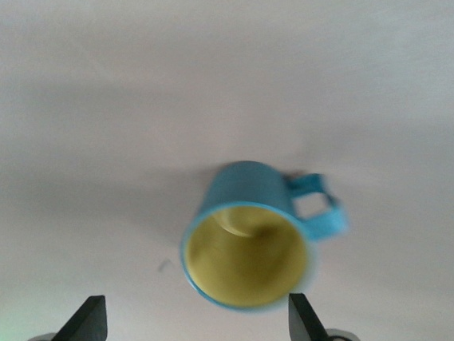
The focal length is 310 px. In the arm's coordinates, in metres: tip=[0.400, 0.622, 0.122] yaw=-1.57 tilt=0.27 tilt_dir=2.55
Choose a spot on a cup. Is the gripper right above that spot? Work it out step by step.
Cup: pixel (249, 253)
Where the gripper would land: (224, 212)
Gap right in the image ≈ 0.023 m
Gap up in the image ≈ -0.028 m
Image right, in the arm's axes = (cos(yaw), sin(yaw)) = (cos(-1.57), sin(-1.57)) = (0.001, -1.000)
Image up, in the arm's axes = (-sin(yaw), cos(yaw)) = (1.000, 0.001)
Move = gap right × image right + gap up × image up = 0.023 × (0.001, -1.000) + (-0.028) × (1.000, 0.001) = (-0.028, -0.023) m
New position = tip + move = (0.400, 0.622) + (-0.028, -0.023) = (0.372, 0.599) m
Length of the move = √((-0.028)² + (-0.023)²) = 0.036 m
Lined up (within 0.02 m)? 0.036 ≥ 0.02, so no
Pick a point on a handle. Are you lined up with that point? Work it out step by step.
Handle: pixel (323, 225)
Where the gripper would land: (224, 212)
Gap right in the image ≈ 0.082 m
Gap up in the image ≈ -0.003 m
Image right, in the arm's axes = (cos(yaw), sin(yaw)) = (cos(-1.57), sin(-1.57)) = (0.001, -1.000)
Image up, in the arm's axes = (-sin(yaw), cos(yaw)) = (1.000, 0.001)
Move = gap right × image right + gap up × image up = 0.082 × (0.001, -1.000) + (-0.003) × (1.000, 0.001) = (-0.003, -0.082) m
New position = tip + move = (0.400, 0.622) + (-0.003, -0.082) = (0.397, 0.540) m
Length of the move = √((-0.003)² + (-0.082)²) = 0.082 m
Lined up (within 0.02 m)? 0.082 ≥ 0.02, so no
